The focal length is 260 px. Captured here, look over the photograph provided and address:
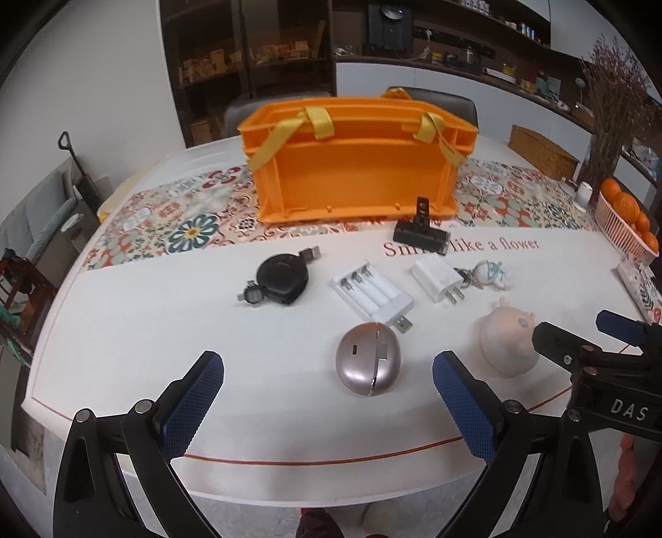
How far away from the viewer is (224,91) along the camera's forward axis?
1054 mm

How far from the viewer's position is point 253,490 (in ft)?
0.458

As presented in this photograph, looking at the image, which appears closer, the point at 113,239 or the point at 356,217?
the point at 356,217

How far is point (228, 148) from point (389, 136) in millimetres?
560

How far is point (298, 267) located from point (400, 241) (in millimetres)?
136

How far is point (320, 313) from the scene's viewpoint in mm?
248

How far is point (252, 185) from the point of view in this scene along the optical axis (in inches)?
17.31

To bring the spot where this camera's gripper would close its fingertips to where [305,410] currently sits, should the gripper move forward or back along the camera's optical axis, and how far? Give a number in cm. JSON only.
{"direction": "forward", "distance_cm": 5.6}

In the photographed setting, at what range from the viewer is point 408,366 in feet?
0.680

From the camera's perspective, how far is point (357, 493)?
0.138m

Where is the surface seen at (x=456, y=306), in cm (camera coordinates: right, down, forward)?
(13.7, 2.7, 24.5)

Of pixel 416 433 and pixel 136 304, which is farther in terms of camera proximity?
pixel 136 304

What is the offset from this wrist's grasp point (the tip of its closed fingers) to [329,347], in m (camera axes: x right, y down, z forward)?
(0.002, 0.025, 0.093)

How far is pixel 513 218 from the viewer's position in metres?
0.351

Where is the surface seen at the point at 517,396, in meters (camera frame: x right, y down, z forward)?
(0.178, 0.108, 0.172)

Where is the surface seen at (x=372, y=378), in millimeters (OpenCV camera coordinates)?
(33, 72, 176)

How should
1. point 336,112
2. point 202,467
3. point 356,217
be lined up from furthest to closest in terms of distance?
point 336,112
point 356,217
point 202,467

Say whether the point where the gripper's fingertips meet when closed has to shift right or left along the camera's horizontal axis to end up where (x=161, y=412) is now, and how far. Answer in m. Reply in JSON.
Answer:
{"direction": "left", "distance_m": 0.055}

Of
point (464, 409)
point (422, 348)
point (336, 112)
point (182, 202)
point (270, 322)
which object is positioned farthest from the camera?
point (182, 202)

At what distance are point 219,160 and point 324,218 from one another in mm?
426

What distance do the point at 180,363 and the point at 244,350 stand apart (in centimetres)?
7.1

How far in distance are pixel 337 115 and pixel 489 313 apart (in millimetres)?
381

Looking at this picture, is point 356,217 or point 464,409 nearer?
point 464,409

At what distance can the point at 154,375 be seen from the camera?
0.202 meters

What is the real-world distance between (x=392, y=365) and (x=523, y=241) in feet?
1.041

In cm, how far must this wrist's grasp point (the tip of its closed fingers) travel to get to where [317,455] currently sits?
10.2

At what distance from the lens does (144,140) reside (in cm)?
123.6
